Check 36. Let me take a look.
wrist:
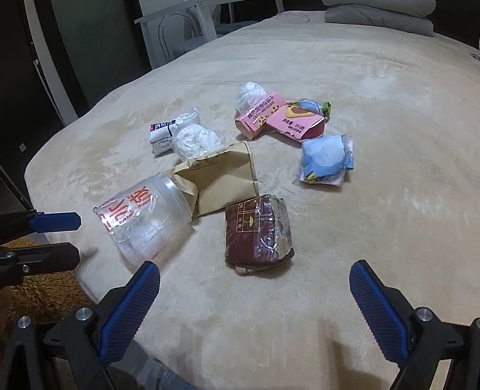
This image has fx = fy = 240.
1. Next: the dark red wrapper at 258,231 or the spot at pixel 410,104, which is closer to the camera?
dark red wrapper at 258,231
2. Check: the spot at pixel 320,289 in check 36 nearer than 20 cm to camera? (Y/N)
Y
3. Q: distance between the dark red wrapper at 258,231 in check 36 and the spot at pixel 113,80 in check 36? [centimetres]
163.0
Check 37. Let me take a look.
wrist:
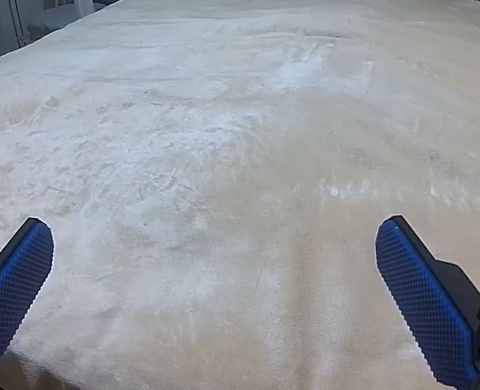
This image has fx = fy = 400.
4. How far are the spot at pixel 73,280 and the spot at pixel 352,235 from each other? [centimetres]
23.1
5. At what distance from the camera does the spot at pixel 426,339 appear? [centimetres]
8.7
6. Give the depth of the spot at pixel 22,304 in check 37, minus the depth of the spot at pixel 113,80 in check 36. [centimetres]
-123.3
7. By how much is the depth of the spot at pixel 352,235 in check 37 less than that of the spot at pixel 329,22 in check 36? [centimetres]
73.3
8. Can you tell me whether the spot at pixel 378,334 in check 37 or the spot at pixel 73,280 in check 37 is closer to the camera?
spot at pixel 378,334 in check 37
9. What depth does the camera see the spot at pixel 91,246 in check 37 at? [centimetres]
33.3
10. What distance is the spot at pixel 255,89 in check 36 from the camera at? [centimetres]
32.3
